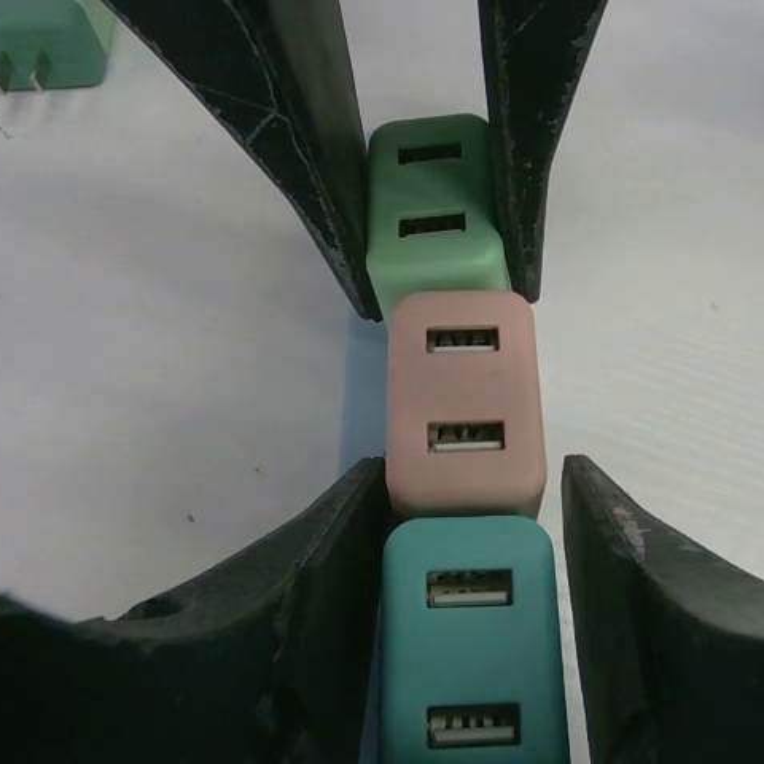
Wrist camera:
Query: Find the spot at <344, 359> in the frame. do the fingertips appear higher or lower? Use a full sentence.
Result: In the frame, the fingertips appear lower than the spot at <344, 359>.
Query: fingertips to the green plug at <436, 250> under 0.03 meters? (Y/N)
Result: N
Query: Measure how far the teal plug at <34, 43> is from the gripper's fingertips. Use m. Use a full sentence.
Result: The gap from the gripper tips to the teal plug at <34, 43> is around 0.222 meters.
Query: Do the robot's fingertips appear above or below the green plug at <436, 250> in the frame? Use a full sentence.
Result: In the frame, the robot's fingertips are below the green plug at <436, 250>.
